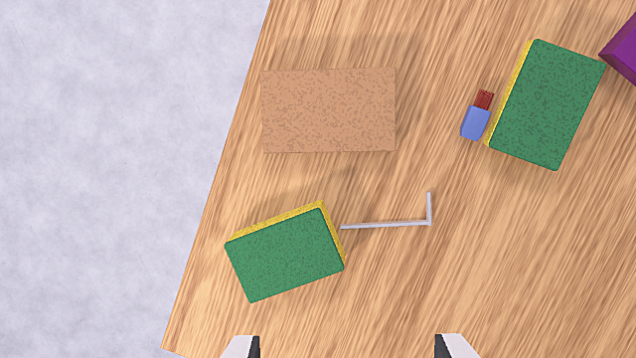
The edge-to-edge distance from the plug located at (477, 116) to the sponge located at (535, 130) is 5 mm.
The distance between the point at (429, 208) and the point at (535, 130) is 107 mm.
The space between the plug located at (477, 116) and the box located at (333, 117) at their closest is 55 mm.
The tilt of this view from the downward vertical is 12°.
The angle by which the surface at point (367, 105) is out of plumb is 90°.
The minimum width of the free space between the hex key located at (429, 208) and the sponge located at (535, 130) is 60 mm.
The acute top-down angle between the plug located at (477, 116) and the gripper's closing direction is 71°.
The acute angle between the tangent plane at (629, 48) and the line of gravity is 90°.
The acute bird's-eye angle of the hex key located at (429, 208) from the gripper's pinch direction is 4°.
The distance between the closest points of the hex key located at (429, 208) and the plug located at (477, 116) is 54 mm.
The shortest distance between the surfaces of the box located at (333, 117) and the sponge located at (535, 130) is 75 mm.
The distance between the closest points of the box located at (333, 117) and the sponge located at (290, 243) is 46 mm.
